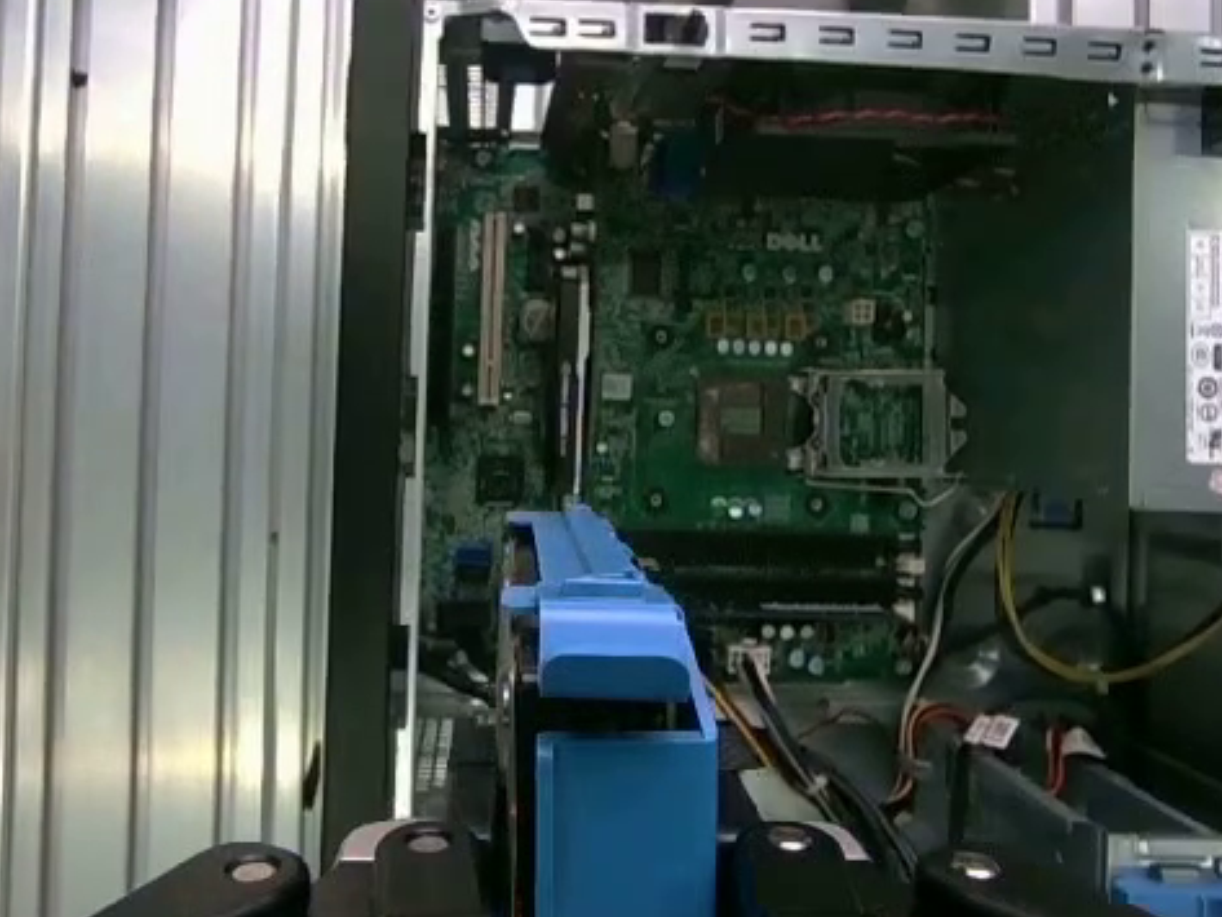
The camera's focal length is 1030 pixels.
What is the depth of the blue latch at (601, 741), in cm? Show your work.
Real span ≈ 2.1 cm
Opposite edges: (536, 747), (714, 731)
Apparent span = sqrt((714 - 536)^2 + (747 - 731)^2) = 179 px
Distance = focal length * real span / apparent span = 1030 * 2.1 / 179 = 12.1 cm
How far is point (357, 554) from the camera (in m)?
0.31
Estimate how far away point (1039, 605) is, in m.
0.48
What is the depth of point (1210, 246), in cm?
33.8
